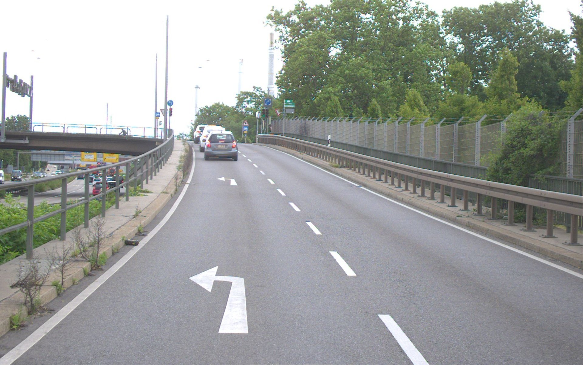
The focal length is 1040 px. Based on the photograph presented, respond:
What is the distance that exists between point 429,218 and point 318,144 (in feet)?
127

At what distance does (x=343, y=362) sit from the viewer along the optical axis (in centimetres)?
789

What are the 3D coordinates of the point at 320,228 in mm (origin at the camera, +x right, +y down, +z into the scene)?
(609, 977, 20575)

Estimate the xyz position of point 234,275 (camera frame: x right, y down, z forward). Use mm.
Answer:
(-695, 1206, 13121)

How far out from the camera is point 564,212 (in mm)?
17275

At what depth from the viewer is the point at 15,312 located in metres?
9.23

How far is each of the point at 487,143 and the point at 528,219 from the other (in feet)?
20.6

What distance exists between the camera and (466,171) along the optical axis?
2838 cm

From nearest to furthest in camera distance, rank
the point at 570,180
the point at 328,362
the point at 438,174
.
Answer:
1. the point at 328,362
2. the point at 570,180
3. the point at 438,174

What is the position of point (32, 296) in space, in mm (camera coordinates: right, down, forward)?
(-2517, 1144, 10207)

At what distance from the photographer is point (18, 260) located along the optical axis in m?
14.7

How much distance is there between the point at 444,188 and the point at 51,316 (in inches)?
894

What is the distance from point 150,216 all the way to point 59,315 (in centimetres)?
1170

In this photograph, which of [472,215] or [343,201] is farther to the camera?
[343,201]

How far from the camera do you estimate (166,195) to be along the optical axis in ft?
91.5

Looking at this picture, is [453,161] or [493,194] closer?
[493,194]

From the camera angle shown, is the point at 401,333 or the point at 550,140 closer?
the point at 401,333

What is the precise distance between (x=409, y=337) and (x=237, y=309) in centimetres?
206

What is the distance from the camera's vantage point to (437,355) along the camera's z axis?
8245 mm

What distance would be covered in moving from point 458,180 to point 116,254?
1361cm

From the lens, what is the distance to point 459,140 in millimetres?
30628

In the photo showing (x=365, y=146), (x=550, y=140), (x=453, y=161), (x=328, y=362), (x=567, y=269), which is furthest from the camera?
(x=365, y=146)

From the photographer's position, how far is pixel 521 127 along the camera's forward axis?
22821 millimetres
